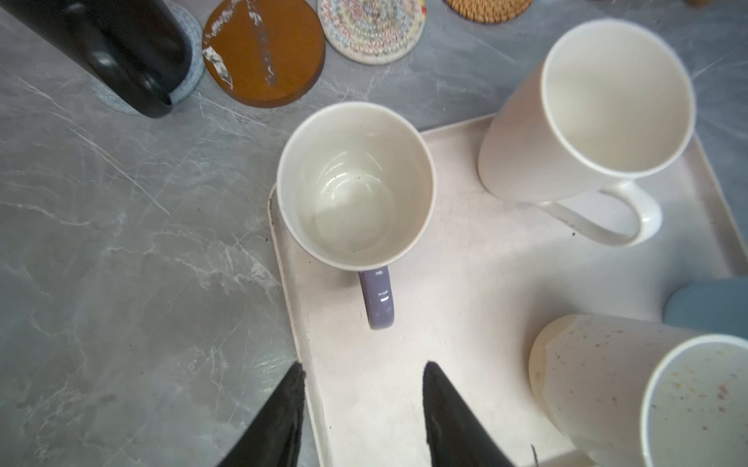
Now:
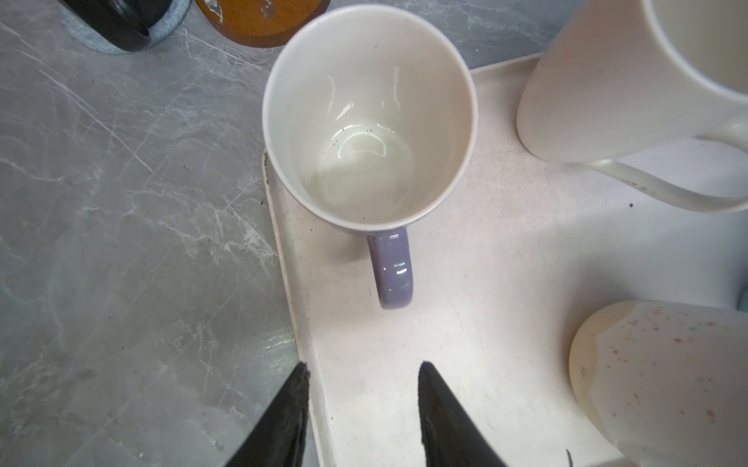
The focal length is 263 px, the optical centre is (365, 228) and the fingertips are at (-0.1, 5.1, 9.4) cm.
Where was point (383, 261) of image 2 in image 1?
[370, 290]
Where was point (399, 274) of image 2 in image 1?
[382, 301]
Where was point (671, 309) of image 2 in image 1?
[597, 320]
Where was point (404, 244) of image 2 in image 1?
[386, 277]
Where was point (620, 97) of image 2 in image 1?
[541, 166]
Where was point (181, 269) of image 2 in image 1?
[195, 300]
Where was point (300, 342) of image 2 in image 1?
[301, 360]
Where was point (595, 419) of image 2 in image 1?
[550, 416]
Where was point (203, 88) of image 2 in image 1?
[214, 143]
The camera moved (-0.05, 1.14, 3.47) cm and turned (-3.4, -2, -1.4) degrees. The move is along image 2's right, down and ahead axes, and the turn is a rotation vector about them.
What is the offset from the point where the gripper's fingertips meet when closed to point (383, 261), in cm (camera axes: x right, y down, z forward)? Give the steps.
In image 1: (370, 290)
Lens distortion: small, but non-square pixels can throw off triangulation
Depth ≈ 11.3 cm
Right of the camera = (x - centre x) * depth / focal length = (383 - 365) * 11.3 / 263 = 0.8 cm
Down from the camera = (y - centre y) * depth / focal length = (261 - 228) * 11.3 / 263 = 1.4 cm
Offset = (right, down, depth) - fingertips = (0.8, 1.4, 11.3) - (-0.1, 5.1, 9.4) = (0.9, -3.7, 1.9) cm
Would the fingertips close on that exact spot? no
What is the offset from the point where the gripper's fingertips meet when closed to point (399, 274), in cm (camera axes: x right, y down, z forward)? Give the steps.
In image 1: (382, 301)
Lens distortion: small, but non-square pixels can throw off triangulation
Depth ≈ 11.4 cm
Right of the camera = (x - centre x) * depth / focal length = (399 - 365) * 11.4 / 263 = 1.5 cm
Down from the camera = (y - centre y) * depth / focal length = (274 - 228) * 11.4 / 263 = 2.0 cm
Offset = (right, down, depth) - fingertips = (1.5, 2.0, 11.4) - (-0.1, 5.1, 9.4) = (1.6, -3.1, 2.0) cm
Would the fingertips close on that exact spot? no
